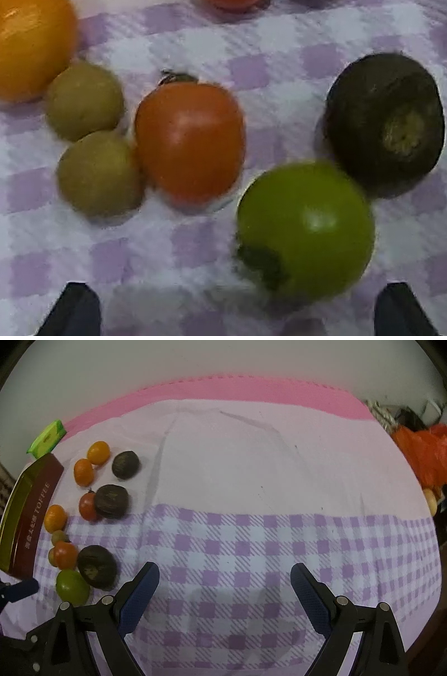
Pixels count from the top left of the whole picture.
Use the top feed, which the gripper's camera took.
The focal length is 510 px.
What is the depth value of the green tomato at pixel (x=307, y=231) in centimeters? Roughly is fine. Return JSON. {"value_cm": 12}
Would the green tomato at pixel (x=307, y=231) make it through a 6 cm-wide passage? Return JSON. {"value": true}
